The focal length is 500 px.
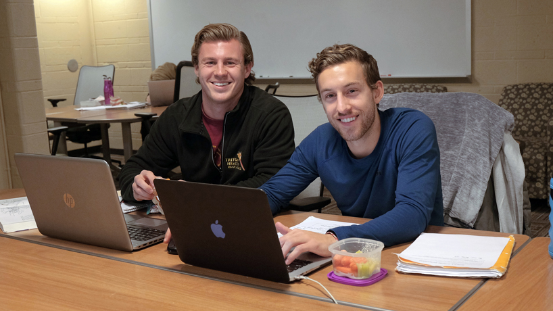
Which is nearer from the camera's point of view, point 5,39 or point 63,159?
point 63,159

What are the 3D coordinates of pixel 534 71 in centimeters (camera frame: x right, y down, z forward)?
(207, -67, 400)

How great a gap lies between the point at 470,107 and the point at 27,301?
62.2 inches

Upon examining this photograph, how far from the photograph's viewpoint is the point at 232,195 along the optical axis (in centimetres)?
100

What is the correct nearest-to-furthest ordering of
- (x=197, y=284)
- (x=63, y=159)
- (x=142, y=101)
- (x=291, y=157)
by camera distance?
(x=197, y=284), (x=63, y=159), (x=291, y=157), (x=142, y=101)

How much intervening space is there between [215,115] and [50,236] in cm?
75

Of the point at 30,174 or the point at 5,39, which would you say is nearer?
the point at 30,174

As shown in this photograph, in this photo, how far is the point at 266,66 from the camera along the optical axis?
17.3 ft

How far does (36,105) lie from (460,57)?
10.8ft

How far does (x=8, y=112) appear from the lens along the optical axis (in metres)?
3.05

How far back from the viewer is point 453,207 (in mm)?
1866

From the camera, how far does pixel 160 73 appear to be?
4.27 meters

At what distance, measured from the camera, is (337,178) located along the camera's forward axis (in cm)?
155

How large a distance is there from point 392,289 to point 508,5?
12.3 ft

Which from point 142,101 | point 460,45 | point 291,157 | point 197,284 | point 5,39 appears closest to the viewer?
point 197,284

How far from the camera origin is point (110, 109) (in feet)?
14.0

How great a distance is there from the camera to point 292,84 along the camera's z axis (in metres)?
5.17

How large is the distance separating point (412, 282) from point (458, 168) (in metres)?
0.95

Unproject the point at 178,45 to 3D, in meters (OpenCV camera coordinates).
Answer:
(-1.14, -1.28, 5.79)

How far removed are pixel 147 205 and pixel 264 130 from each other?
0.50m

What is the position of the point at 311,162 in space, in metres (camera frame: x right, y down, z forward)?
(0.12, 0.02, 1.62)

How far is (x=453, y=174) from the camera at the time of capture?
6.12 ft

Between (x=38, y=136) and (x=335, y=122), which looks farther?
(x=38, y=136)
